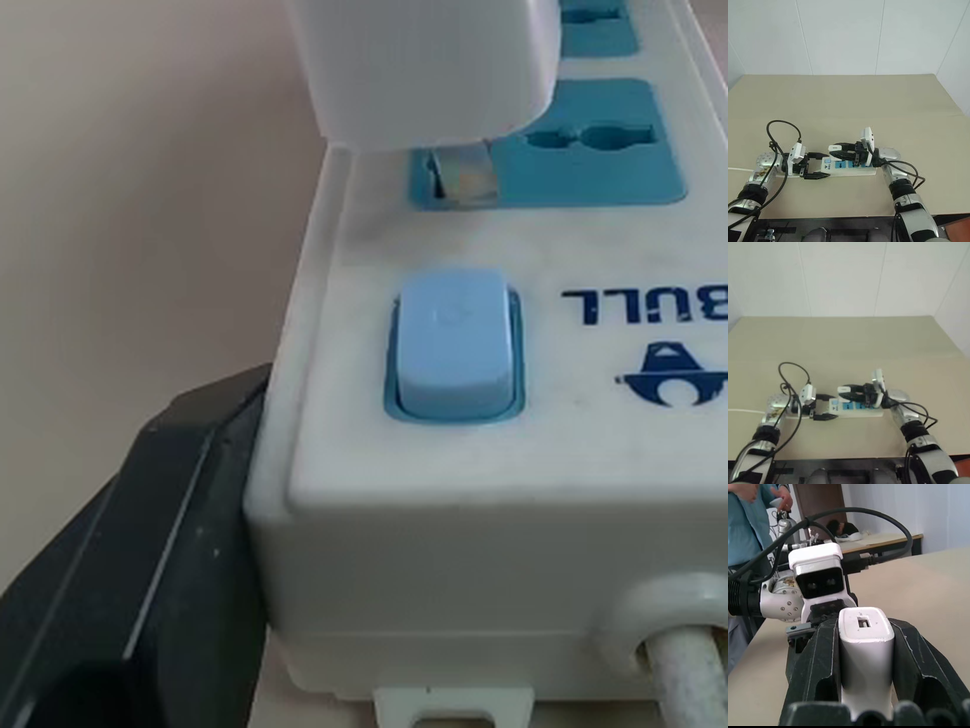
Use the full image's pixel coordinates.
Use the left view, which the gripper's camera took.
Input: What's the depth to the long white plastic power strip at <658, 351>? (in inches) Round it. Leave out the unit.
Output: 3
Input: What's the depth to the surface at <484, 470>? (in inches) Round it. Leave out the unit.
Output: 3
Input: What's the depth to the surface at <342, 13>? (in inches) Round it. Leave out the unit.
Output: 3
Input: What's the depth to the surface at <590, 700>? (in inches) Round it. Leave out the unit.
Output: 4
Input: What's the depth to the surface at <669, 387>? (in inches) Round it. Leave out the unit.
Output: 3
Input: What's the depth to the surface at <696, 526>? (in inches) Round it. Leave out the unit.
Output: 3
